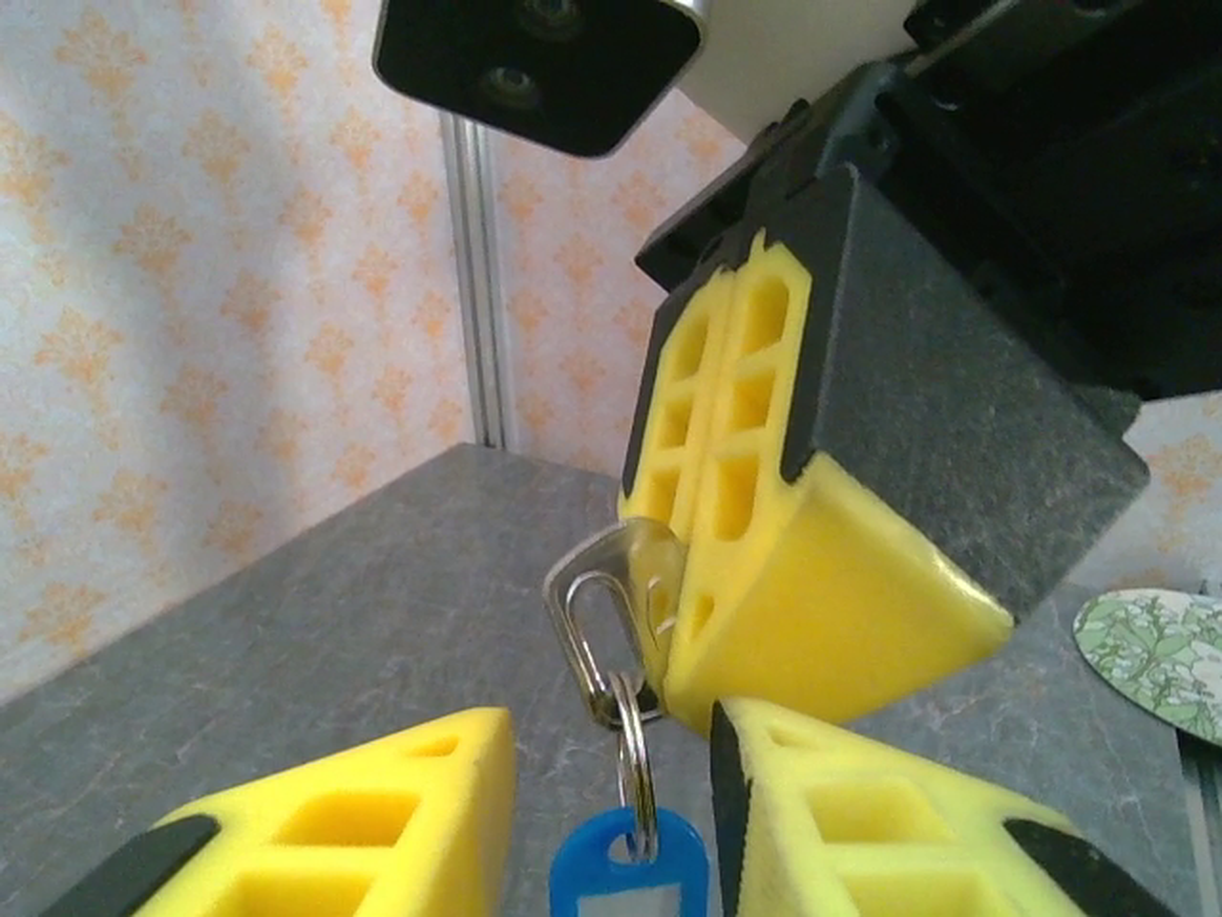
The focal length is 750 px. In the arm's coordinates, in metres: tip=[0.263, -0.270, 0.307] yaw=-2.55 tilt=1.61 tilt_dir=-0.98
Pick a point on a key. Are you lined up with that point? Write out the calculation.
Key: pixel (646, 554)
Going straight down, the gripper lands at: (611, 738)
Error right in the picture ≈ 0.005 m
Error up in the picture ≈ 0.012 m
Picture right, in the arm's axes = (cos(yaw), sin(yaw)) = (cos(-2.55), sin(-2.55)) = (-0.830, -0.558)
Picture up, in the arm's axes = (-sin(yaw), cos(yaw)) = (0.558, -0.830)
Move = error right * picture right + error up * picture up = 0.005 * (-0.830, -0.558) + 0.012 * (0.558, -0.830) = (0.003, -0.013) m
New position = tip + move = (0.263, -0.270) + (0.003, -0.013) = (0.266, -0.283) m
Distance to move = sqrt(0.003^2 + (-0.013)^2) = 0.013 m
Lined up (within 0.02 m)? 0.013 < 0.02, so yes
